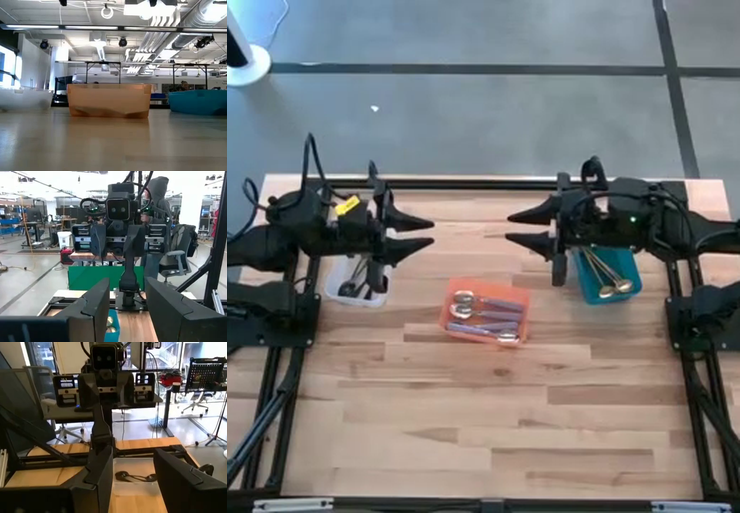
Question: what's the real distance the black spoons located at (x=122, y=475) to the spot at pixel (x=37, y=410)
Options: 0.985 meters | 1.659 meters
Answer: 1.659 meters

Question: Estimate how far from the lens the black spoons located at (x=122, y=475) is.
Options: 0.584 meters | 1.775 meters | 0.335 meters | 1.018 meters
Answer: 0.584 meters

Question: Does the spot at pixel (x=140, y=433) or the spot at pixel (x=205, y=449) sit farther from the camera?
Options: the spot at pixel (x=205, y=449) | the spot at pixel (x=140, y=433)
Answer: the spot at pixel (x=140, y=433)

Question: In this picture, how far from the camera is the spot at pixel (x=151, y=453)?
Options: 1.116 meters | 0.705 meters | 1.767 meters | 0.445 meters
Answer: 0.705 meters

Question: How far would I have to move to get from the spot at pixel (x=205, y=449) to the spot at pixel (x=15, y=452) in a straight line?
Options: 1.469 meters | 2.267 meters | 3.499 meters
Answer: 2.267 meters

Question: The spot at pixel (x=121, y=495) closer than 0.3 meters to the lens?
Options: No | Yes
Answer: No

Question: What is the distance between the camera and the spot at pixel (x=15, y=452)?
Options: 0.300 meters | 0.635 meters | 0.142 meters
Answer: 0.635 meters

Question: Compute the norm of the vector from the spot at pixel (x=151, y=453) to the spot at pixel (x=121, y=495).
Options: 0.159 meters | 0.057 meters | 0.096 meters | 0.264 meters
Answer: 0.264 meters

